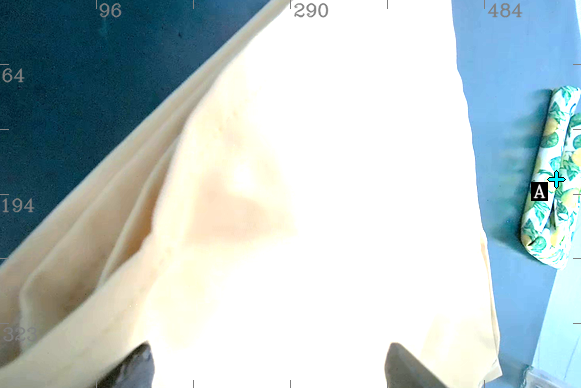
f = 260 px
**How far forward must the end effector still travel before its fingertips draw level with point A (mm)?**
225

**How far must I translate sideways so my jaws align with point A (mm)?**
right: 341

